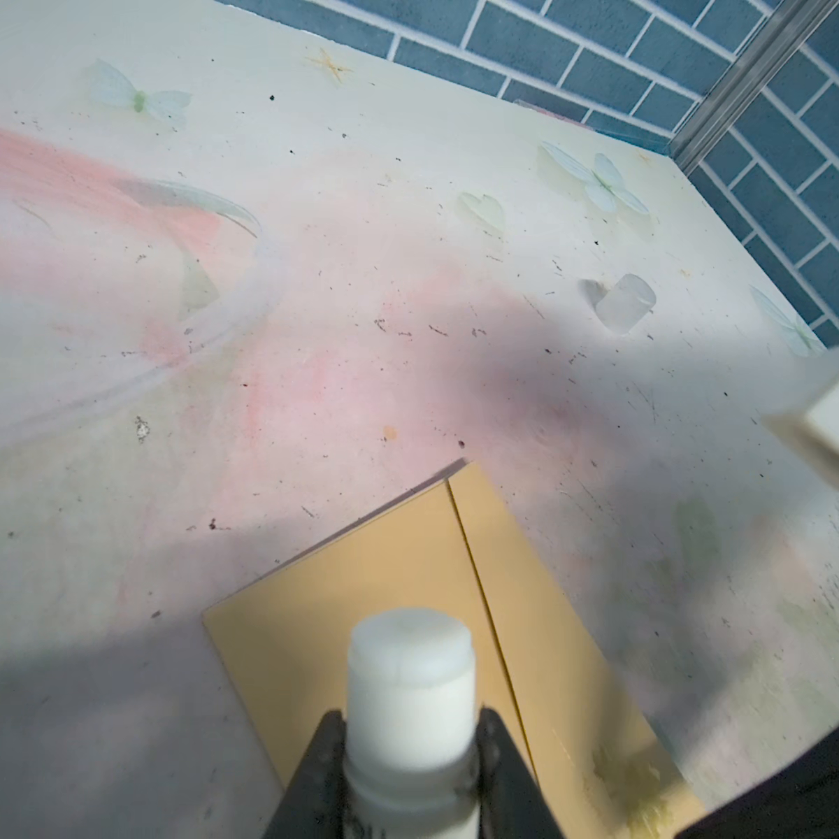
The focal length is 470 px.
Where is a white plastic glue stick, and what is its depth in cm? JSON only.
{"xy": [413, 659], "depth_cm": 7.5}
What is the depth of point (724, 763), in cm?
17.7
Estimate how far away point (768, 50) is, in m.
0.508
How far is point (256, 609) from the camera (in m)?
0.135
